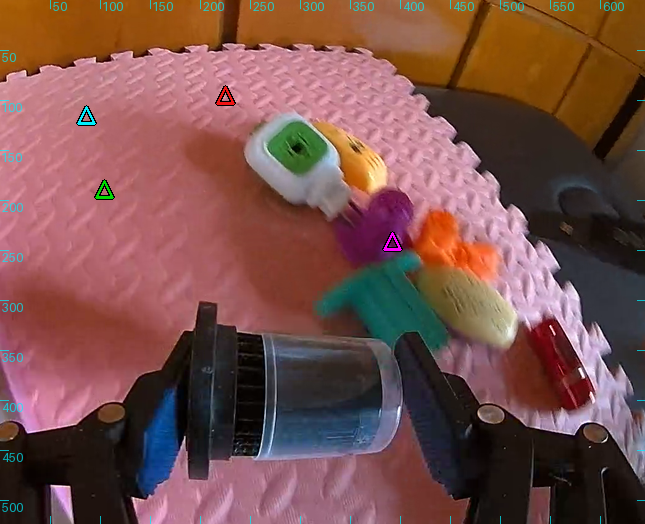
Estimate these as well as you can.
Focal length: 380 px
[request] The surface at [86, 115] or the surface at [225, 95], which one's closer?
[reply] the surface at [86, 115]
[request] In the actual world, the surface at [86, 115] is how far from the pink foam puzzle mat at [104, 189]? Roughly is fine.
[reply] around 11 cm
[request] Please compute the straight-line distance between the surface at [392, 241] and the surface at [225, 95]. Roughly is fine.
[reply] around 22 cm
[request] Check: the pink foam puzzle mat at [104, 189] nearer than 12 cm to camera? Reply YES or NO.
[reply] NO
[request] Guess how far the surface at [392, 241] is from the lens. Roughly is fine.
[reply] around 24 cm
